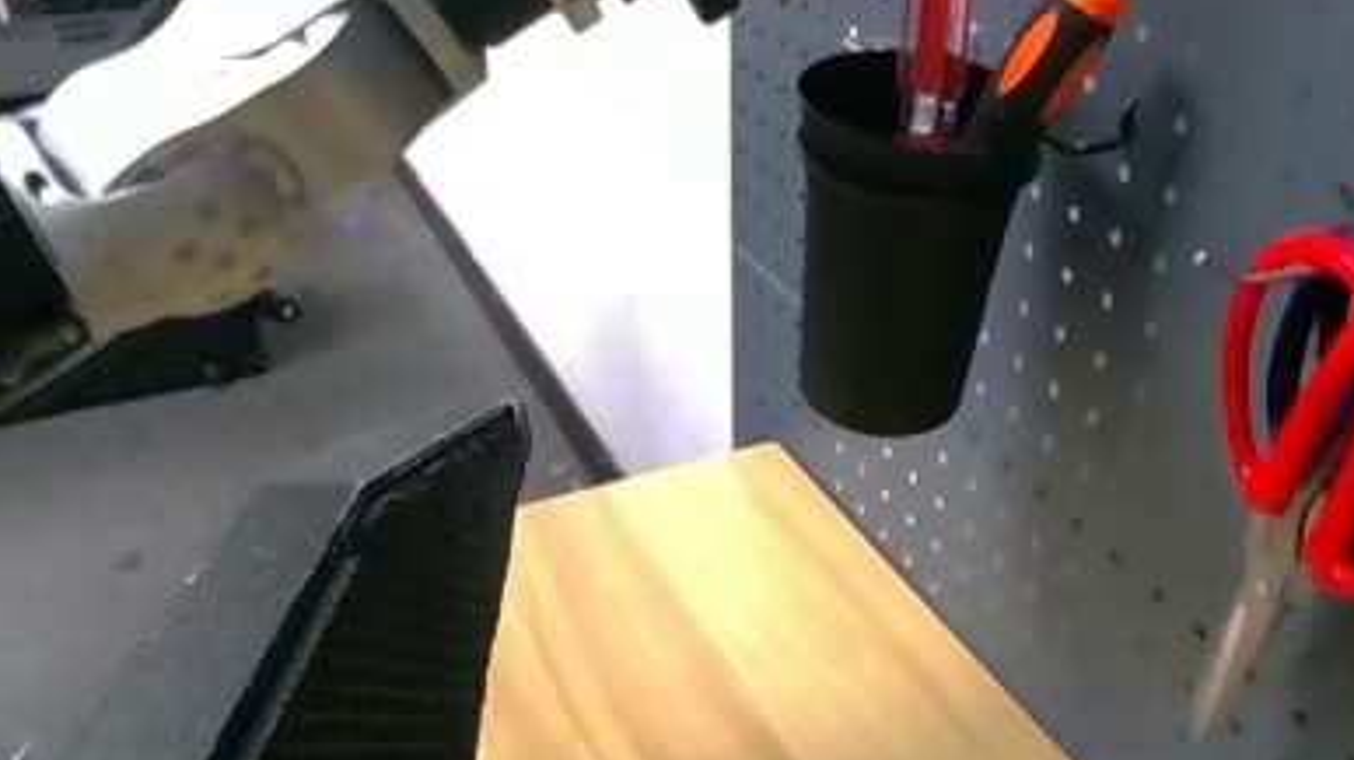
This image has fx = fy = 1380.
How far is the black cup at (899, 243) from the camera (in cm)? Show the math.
True span ≈ 6.5 cm
Opposite edges: (809, 243), (1002, 243)
Span in pixels = 1002 − 809 = 193 px
Distance from the camera = focal length × true span / span in pixels = 1380 × 6.5 / 193 = 46.5 cm
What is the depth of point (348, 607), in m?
0.07
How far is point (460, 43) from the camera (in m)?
0.36
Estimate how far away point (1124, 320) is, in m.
0.50
